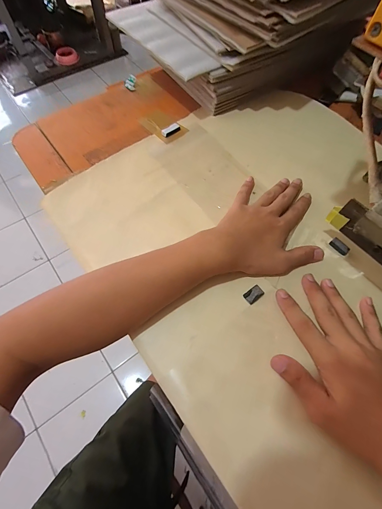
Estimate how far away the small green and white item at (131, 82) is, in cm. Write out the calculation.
Opposite edges: (131, 74), (131, 91)
Real size ≈ 3.4 cm
Apparent size = 91 − 74 = 17 px
Focal length ≈ 250 px
Depth = focal length × real size ÷ apparent size = 250 × 3.4 ÷ 17 = 50.0 cm
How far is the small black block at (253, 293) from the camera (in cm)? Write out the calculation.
Opposite edges: (246, 301), (261, 289)
Real size ≈ 2.3 cm
Apparent size = √((261 − 246)² + (301 − 289)²) = 19 px
Depth = focal length × real size ÷ apparent size = 250 × 2.3 ÷ 19 = 30.3 cm
